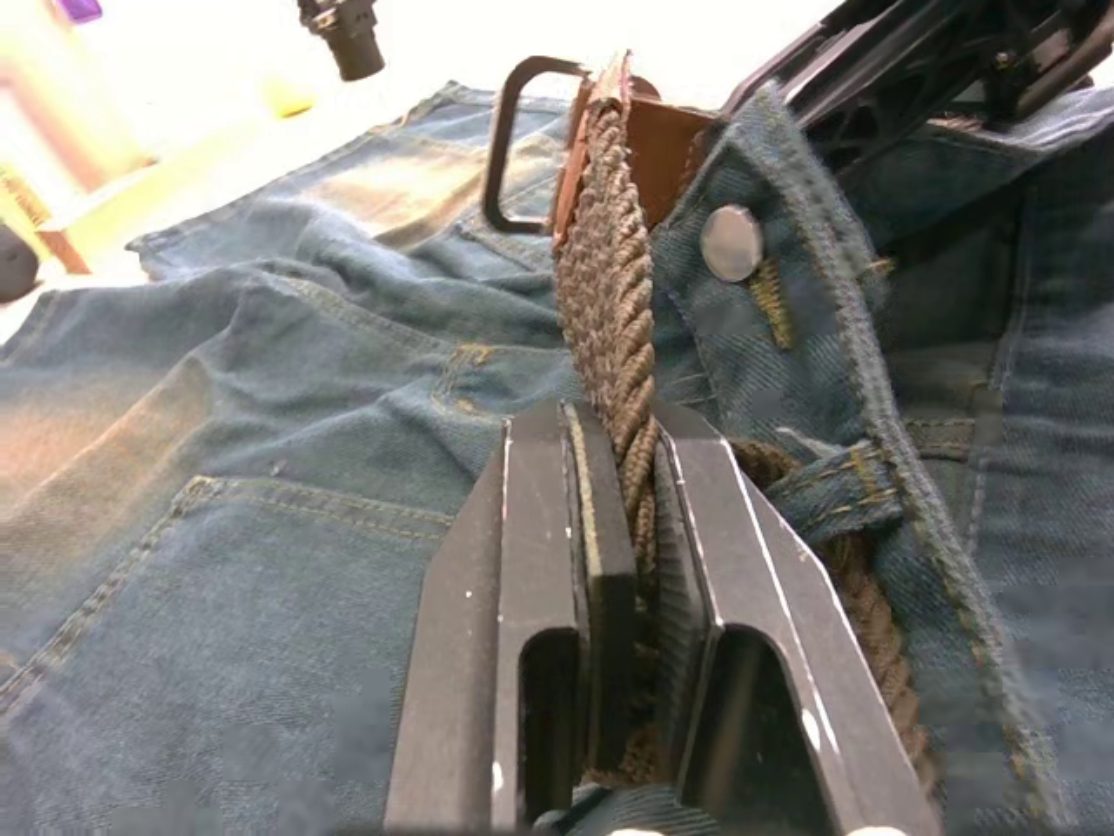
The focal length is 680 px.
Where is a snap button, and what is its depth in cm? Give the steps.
Location: (733, 234)
Endpoints: (731, 206), (731, 281)
Apparent size = 281 - 206 = 75 px
Physical size ≈ 1.5 cm
Distance = focal length · physical size / apparent size = 680 · 1.5 / 75 = 13.6 cm
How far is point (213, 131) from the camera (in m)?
0.553
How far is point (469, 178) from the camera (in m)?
0.419
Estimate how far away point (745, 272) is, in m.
0.135
